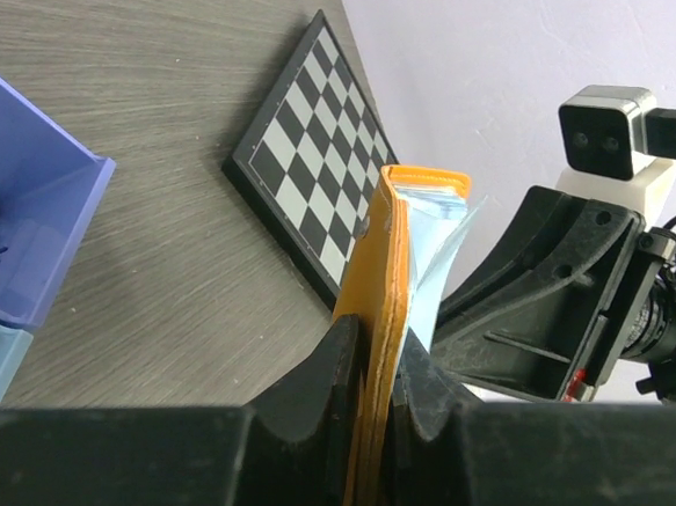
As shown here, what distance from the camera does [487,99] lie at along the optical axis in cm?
71.5

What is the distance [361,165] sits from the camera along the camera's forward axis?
58.3 cm

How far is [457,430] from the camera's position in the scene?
0.112 feet

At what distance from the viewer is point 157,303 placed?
30.3cm

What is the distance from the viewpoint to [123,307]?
28.2 centimetres

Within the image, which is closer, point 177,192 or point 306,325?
point 177,192

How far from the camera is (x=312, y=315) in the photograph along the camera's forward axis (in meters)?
0.45

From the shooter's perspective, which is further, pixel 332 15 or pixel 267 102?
pixel 332 15

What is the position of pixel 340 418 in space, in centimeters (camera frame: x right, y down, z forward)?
(0.1, 2.7, 8.1)

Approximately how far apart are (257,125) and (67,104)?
0.15 m

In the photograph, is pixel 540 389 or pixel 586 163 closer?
pixel 540 389

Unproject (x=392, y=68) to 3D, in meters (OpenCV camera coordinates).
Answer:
(0.083, -0.277, 0.752)

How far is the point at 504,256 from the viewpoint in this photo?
9.59 inches

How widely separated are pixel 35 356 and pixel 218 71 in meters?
0.27

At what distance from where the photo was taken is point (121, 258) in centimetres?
28.9

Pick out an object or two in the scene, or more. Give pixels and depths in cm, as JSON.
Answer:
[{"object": "orange cover", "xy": [394, 251], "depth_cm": 11.7}]

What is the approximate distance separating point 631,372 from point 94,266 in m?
0.78

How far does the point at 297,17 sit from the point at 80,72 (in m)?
0.34
